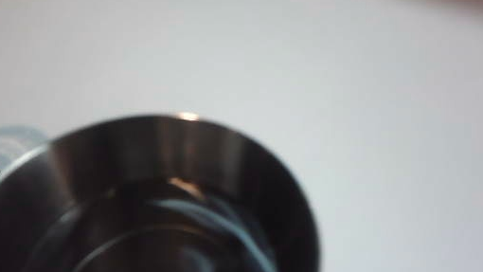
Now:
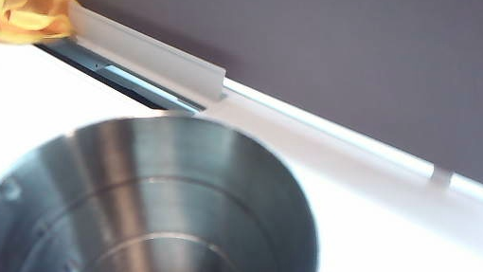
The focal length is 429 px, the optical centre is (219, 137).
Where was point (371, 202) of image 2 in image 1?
[479, 15]
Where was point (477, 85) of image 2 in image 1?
out of view
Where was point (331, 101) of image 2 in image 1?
out of view
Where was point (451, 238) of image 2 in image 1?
out of view
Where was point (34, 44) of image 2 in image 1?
out of view
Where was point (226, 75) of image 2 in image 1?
out of view
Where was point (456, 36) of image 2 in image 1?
out of view
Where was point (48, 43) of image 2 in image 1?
out of view
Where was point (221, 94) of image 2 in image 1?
out of view
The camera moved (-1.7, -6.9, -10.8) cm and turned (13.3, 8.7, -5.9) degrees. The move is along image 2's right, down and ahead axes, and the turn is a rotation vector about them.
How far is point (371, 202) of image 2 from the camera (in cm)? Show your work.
In image 1: (479, 15)
Lens distortion: small
Corrected for the turn = (479, 15) rotated by (-13.3, -8.7, 5.9) degrees = (396, 144)
Shift in y = 144 - 202 = -58 px
Pixels from centre = 144 - 137 = 7 px
Depth = (focal length * move down - pixels from centre * move ahead) / shift = (429 * (-6.9) - 7 * (-10.8)) / (-58) = (-2960.1 - (-75.6)) / (-58) = -2884.5 / (-58) = 49.7 cm
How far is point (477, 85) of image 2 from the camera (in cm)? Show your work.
In image 1: out of view, so can't triangulate
Estimated depth ~ 46.4 cm
